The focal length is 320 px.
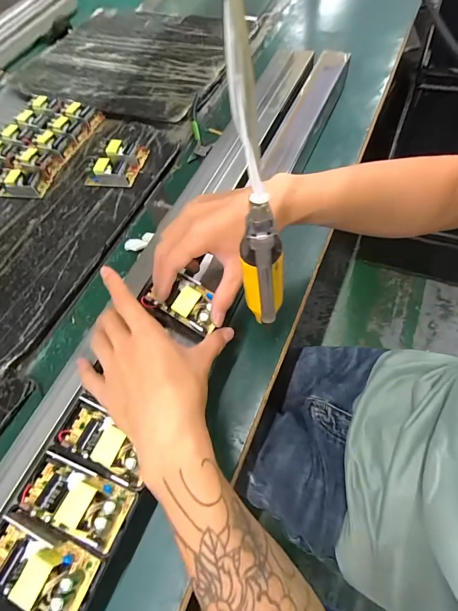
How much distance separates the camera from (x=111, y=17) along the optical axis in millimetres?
820

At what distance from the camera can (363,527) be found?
1.263ft

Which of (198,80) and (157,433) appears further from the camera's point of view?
(198,80)

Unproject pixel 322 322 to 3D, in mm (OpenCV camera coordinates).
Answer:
(347, 63, 1197)

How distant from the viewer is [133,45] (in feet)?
2.397

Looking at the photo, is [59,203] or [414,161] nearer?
[414,161]

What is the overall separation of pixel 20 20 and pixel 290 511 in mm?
1170

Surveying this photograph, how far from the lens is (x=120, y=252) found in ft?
1.591

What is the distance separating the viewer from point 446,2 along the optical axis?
585 millimetres

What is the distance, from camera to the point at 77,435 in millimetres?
295

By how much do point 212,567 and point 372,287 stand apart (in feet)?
3.867

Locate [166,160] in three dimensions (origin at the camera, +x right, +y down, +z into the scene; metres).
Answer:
(-0.106, -0.245, 0.543)

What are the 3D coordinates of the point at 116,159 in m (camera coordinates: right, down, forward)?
(-0.186, -0.242, 0.531)

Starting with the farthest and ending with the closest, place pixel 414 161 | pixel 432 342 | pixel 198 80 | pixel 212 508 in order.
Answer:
pixel 432 342, pixel 198 80, pixel 414 161, pixel 212 508

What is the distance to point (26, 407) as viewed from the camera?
0.383 metres

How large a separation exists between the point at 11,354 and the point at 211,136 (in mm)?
489

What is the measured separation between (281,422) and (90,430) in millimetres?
275

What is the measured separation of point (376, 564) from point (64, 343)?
0.469m

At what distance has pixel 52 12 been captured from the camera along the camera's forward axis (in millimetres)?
767

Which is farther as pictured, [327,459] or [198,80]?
[198,80]

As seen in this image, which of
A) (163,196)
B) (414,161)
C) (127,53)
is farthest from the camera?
(127,53)

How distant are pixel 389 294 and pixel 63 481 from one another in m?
1.204

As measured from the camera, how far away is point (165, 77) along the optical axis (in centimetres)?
65.7
